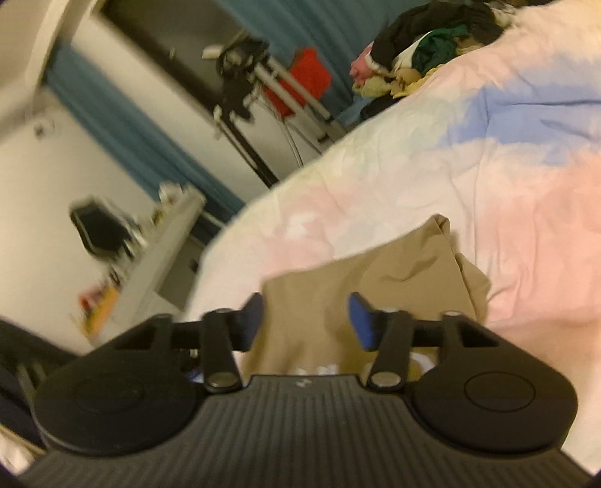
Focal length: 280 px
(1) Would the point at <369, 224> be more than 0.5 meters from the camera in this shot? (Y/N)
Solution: N.
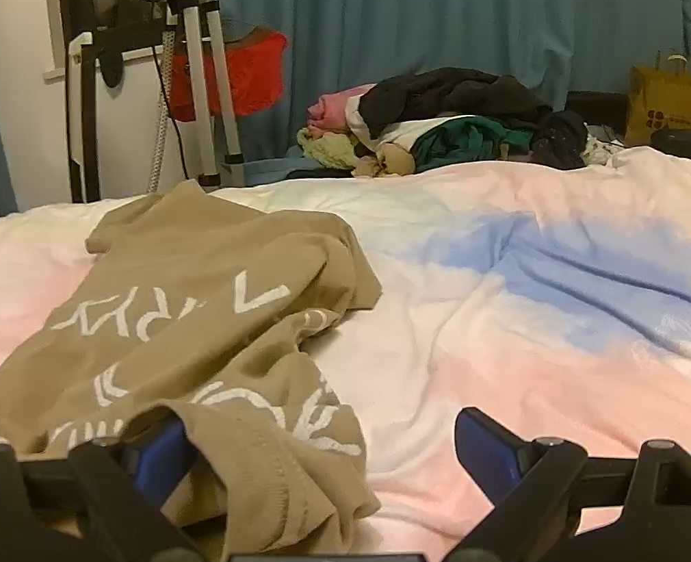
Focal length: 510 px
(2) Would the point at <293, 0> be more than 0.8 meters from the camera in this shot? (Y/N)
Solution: Y.
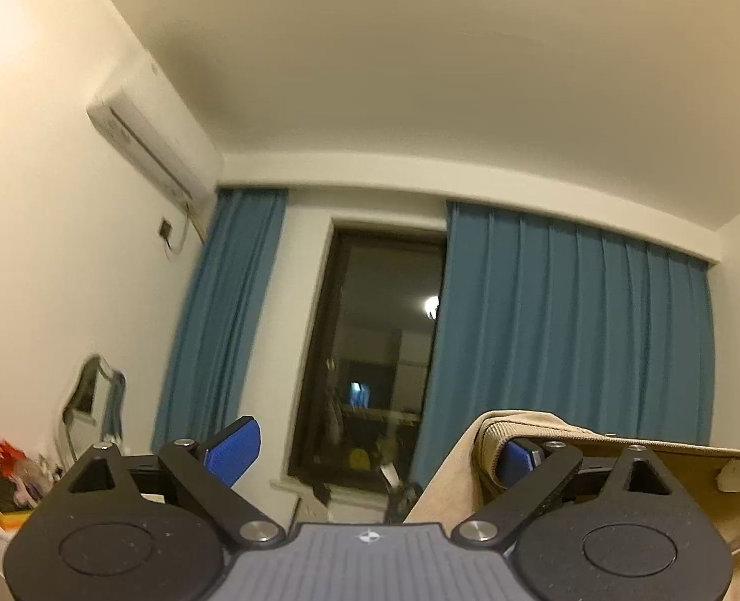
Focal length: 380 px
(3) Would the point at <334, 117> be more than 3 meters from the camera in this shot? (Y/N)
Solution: N.
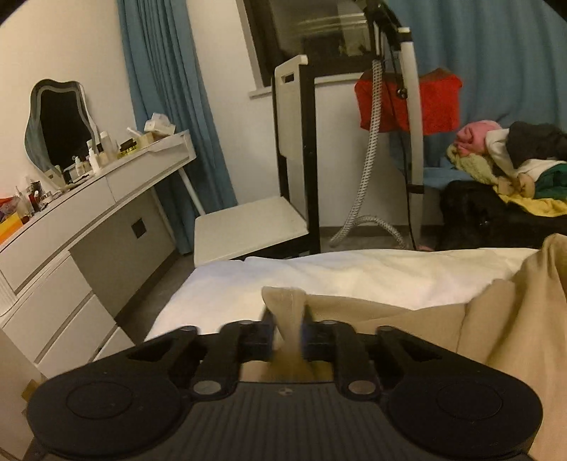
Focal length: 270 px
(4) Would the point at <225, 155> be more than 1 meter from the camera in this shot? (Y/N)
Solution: Y.
